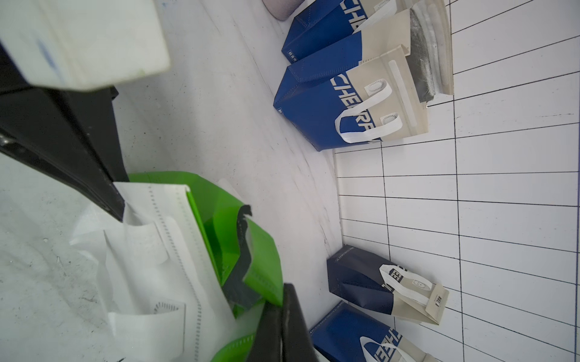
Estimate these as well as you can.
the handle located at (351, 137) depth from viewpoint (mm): 452
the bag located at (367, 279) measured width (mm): 123
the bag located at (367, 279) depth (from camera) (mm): 521
